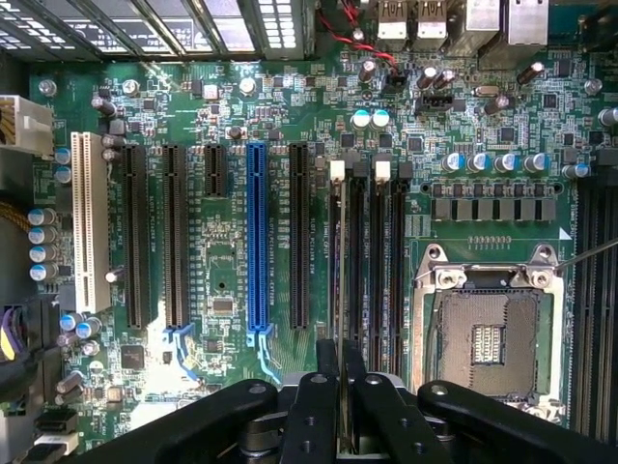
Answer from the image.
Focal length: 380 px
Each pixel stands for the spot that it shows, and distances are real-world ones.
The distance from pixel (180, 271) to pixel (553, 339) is 19.1 cm.
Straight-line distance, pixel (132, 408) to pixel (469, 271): 18.8 cm.
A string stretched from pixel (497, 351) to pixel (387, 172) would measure 10.8 cm.
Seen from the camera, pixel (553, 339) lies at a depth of 19.2 cm.
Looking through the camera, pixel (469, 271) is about 19.0 cm away.
